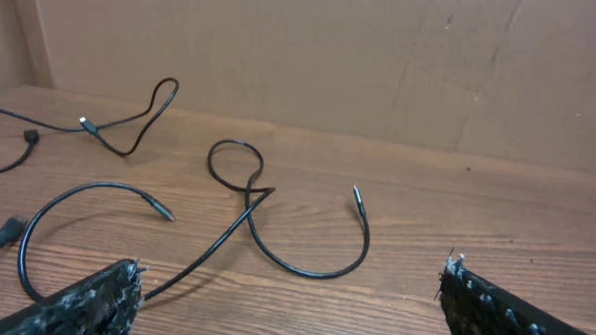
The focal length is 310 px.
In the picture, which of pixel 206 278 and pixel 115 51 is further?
pixel 115 51

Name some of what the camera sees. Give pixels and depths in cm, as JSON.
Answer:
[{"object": "cardboard wall", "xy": [371, 63], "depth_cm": 56.0}]

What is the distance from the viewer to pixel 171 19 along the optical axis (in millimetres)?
540

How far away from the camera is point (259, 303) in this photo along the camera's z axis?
0.892 feet

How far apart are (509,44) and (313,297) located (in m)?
0.542

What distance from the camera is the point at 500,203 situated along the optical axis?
47.5cm

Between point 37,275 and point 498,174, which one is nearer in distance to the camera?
point 37,275

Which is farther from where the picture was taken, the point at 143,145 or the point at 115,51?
the point at 115,51

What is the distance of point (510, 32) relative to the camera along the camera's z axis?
52.5 centimetres

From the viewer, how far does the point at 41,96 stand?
576mm

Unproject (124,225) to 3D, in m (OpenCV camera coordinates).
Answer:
(-0.185, 0.062, 0.327)

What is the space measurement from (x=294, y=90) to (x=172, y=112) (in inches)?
9.38

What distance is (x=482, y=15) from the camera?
51.5cm

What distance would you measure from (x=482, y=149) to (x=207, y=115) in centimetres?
55.7

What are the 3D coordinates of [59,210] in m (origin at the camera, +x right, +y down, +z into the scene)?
(-0.259, 0.046, 0.332)

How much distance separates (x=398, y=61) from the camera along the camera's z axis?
21.91 inches

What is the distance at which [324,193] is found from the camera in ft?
1.416

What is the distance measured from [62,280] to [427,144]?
2.001 feet
